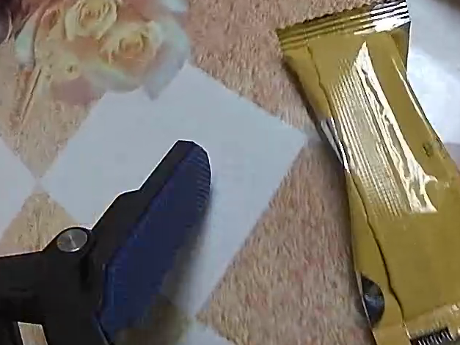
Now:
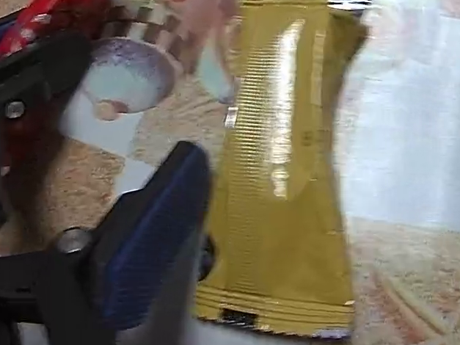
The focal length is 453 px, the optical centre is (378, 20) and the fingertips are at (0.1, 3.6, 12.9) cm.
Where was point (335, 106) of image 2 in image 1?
[71, 99]
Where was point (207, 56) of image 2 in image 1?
[28, 27]
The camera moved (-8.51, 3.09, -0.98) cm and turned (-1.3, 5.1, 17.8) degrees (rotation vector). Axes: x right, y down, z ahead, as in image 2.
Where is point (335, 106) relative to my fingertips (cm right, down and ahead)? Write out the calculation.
Same point in image 1: (71, 99)
Lens distortion: too large to triangulate
Estimated depth ~ 12.4 cm
Right of the camera = (x - centre x) * depth / focal length = (335 - 378) * 12.4 / 453 = -1.2 cm
Down from the camera = (y - centre y) * depth / focal length = (106 - 20) * 12.4 / 453 = 2.4 cm
From the fingertips = (right, down, depth) - fingertips = (-1.2, 2.4, 12.4) - (0.1, 3.6, 12.9) = (-1.3, -1.2, -0.5) cm
Would the fingertips close on that exact spot? maybe
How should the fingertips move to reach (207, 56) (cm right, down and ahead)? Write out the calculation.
Same point in image 1: (28, 27)
Lens distortion: too large to triangulate
Estimated depth ~ 13.3 cm
Right of the camera ~ -5.3 cm
Down from the camera ~ 1.1 cm
From the fingertips = (right, down, depth) - fingertips = (-5.3, 1.1, 13.3) - (0.1, 3.6, 12.9) = (-5.4, -2.5, 0.4) cm
Would the fingertips close on that exact spot? no
